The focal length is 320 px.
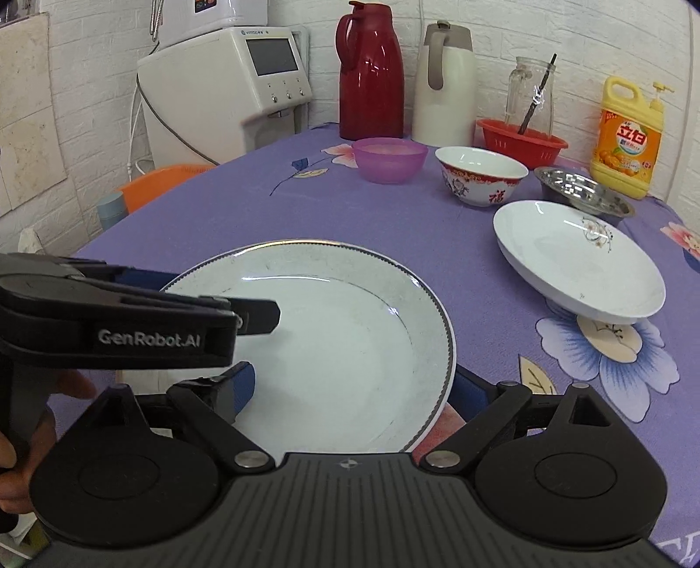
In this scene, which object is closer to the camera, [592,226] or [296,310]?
[296,310]

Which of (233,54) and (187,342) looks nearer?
(187,342)

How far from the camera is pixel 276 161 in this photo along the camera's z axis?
1.569ft

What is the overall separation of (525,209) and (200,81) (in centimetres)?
70.8

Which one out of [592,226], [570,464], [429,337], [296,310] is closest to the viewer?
[570,464]

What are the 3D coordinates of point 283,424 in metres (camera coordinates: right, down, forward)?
(-0.028, 0.059, 0.126)

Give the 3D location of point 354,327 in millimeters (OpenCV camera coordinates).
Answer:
(2, 22, 164)

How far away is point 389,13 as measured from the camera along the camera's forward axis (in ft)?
1.536

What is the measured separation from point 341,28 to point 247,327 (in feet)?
1.895

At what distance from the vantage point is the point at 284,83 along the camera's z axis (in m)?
0.630

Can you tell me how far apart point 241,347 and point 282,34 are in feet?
2.563

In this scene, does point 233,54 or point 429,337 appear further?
point 233,54

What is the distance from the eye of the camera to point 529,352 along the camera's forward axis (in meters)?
0.181

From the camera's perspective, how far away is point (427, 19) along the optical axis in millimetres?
524

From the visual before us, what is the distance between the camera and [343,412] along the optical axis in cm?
13.0

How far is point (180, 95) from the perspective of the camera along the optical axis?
61.9 cm

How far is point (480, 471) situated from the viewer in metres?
0.050

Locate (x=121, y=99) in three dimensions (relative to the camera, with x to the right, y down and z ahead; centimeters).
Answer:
(-67.7, -54.8, 67.0)

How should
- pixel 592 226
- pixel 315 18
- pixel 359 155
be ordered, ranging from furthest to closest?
pixel 315 18 > pixel 359 155 > pixel 592 226

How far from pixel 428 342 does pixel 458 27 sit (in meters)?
0.596

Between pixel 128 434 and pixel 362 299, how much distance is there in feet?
0.442

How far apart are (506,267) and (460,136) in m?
0.400

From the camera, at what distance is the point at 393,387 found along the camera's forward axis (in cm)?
13.5
